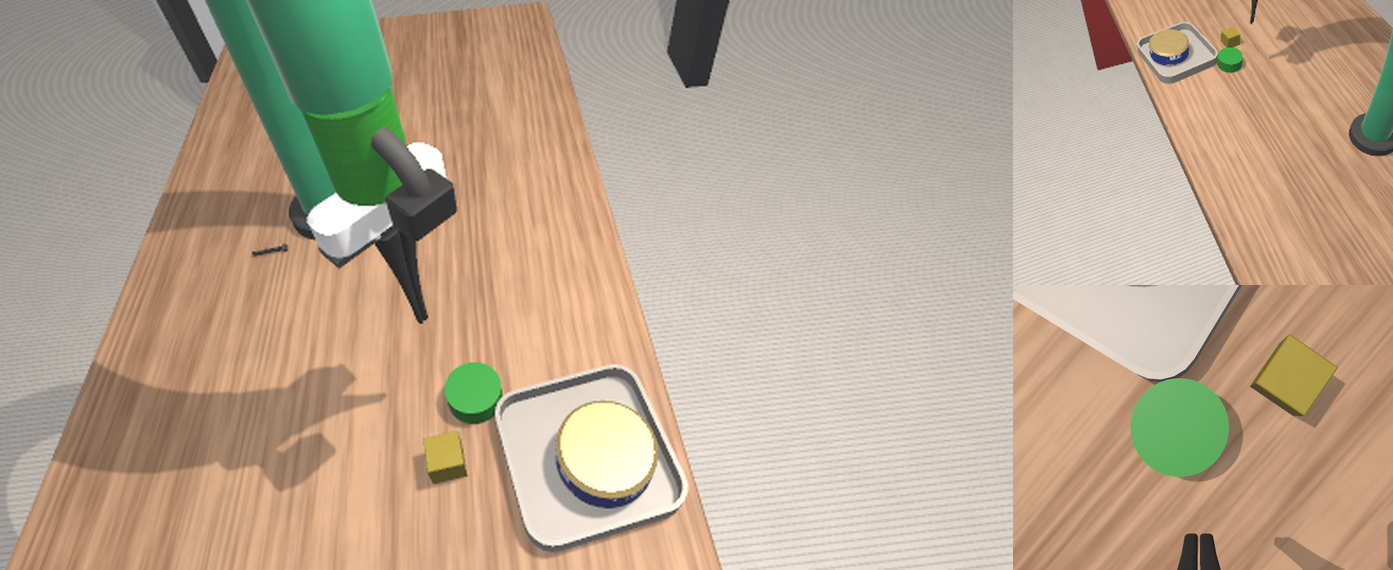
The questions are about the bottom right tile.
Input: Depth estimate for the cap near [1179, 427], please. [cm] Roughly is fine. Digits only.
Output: 23
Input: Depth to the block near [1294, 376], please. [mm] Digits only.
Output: 227
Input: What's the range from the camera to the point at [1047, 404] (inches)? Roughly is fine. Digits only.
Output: 10
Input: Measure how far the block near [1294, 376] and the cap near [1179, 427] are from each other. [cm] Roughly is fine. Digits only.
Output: 7
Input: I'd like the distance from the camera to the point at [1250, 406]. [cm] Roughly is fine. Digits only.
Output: 26
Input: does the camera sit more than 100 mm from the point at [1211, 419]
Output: yes
